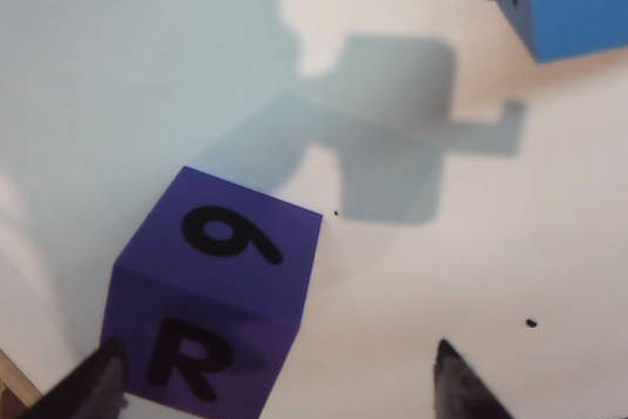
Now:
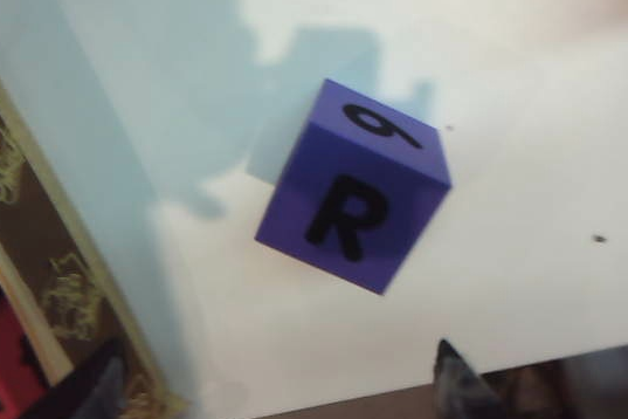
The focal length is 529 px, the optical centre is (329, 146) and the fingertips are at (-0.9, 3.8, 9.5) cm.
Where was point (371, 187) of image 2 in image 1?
[205, 328]
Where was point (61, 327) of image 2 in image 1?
out of view
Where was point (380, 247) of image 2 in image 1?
[235, 387]
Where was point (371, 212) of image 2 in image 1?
[212, 353]
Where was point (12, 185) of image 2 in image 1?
out of view
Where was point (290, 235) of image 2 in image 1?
[130, 376]
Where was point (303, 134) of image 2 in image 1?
[113, 277]
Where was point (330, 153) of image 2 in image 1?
[150, 295]
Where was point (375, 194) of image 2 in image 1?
[212, 336]
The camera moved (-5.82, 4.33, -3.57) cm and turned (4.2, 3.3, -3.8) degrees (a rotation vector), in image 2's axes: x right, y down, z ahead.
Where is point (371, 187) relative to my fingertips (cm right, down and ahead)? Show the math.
Match in image 1: (205, 328)
Lens distortion: small
Corrected for the turn = (205, 328) rotated by (-4.2, -3.3, 3.8) degrees = (155, 366)
Parallax in x = 155 - 371 = -216 px
Pixels from centre = 155 - 329 = -174 px
Depth = (focal length * move right - pixels from centre * move ahead) / parallax = (529 * (-5.82) - (-174) * (-3.57)) / (-216) = (-3078.78 - 621.18) / (-216) = -3699.96 / (-216) = 17.1 cm
Right of the camera = (x - centre x) * depth / focal length = (371 - 329) * 17.1 / 529 = 1.4 cm
Down from the camera = (y - centre y) * depth / focal length = (187 - 146) * 17.1 / 529 = 1.3 cm
Offset = (right, down, depth) - fingertips = (1.4, 1.3, 17.1) - (-0.9, 3.8, 9.5) = (2.3, -2.5, 7.6) cm
If I closed now, would that point be between the fingertips? no
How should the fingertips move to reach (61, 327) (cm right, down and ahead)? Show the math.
Match in image 1: out of view, so can't triangulate
Depth: about 22.8 cm
Right of the camera: about -11.4 cm
Down from the camera: about 7.7 cm
Offset = (right, down, depth) - fingertips = (-11.4, 7.7, 22.8) - (-0.9, 3.8, 9.5) = (-10.5, 3.9, 13.3) cm
If I closed now, would that point be between the fingertips? no
